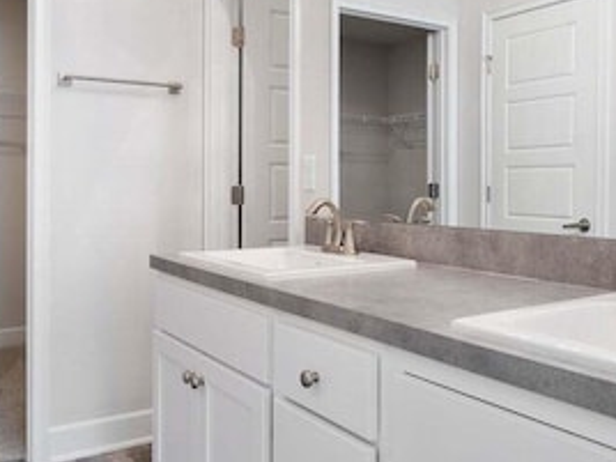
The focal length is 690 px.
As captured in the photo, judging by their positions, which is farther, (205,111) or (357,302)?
(205,111)

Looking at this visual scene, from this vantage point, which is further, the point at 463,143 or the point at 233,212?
the point at 233,212

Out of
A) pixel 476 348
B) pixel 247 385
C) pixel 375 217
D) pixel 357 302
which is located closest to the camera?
pixel 476 348

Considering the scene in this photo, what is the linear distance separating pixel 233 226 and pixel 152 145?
48cm

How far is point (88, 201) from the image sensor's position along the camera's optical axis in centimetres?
290

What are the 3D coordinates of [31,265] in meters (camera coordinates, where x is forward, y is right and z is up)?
(2.80, -1.06, -0.13)

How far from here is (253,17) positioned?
2.95m

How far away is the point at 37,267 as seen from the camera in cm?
279

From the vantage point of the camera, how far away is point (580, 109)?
143 centimetres

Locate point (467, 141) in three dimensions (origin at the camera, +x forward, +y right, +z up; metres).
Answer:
(1.76, 0.42, 0.24)

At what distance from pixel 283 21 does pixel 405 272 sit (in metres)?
1.49

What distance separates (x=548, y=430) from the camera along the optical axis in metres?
0.85

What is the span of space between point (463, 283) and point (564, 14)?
2.08 ft

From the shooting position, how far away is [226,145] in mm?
3030

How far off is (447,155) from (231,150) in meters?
1.41

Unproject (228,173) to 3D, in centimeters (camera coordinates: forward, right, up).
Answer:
(305, -34, 26)

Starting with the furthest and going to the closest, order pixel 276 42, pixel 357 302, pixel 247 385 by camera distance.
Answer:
pixel 276 42 → pixel 247 385 → pixel 357 302

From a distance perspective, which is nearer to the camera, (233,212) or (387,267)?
(387,267)

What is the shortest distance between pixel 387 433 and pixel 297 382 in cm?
29

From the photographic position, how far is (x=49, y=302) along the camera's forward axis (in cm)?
282

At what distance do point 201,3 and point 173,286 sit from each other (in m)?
1.58

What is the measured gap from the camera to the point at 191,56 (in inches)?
120

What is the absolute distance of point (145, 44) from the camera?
2.96 meters
